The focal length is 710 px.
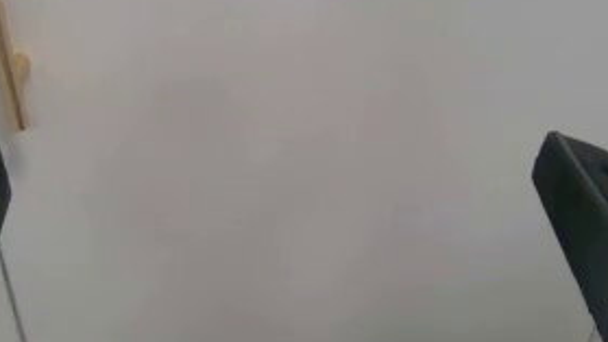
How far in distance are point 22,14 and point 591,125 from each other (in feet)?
1.029

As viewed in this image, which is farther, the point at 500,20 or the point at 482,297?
the point at 482,297

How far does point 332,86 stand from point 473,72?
0.247 ft

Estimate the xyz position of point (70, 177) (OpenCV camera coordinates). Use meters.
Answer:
(-0.135, 0.004, 0.396)

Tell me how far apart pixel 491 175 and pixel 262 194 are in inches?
5.28

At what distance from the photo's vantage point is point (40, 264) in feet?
1.408

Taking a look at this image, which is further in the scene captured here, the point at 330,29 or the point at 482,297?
the point at 482,297

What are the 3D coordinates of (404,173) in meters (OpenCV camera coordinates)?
(0.056, 0.002, 0.421)

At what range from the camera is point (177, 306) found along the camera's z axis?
1.510 feet

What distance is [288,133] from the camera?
398 millimetres

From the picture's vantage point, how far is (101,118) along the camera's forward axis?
0.378 metres

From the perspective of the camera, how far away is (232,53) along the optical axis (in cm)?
36.7

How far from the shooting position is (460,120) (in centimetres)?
40.6

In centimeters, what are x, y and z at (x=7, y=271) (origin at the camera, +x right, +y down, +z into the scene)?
(-18.8, 6.4, 42.9)

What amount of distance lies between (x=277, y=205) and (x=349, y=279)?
78mm

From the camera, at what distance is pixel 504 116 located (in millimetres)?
408

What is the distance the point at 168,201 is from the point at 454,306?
207 millimetres

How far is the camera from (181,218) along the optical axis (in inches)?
16.57

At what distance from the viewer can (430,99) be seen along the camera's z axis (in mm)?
396

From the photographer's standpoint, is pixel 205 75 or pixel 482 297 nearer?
pixel 205 75

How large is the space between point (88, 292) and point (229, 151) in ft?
0.462
